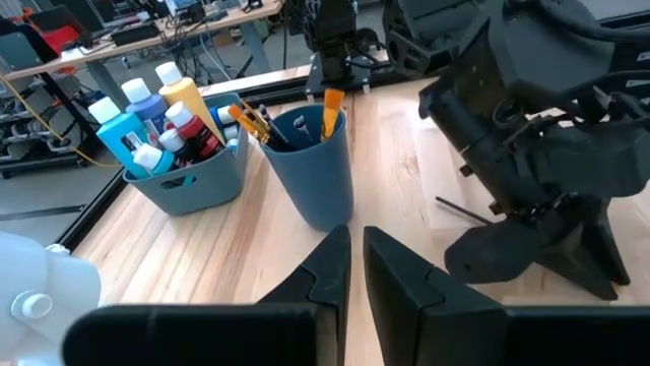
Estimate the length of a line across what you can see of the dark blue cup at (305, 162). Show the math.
True span ≈ 13.0 cm
Edges: (300, 107), (312, 227)
Apparent span = √((312 - 300)² + (227 - 107)²) = 121 px
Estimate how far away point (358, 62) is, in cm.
62.6
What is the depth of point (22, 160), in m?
2.607
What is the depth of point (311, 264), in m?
0.077
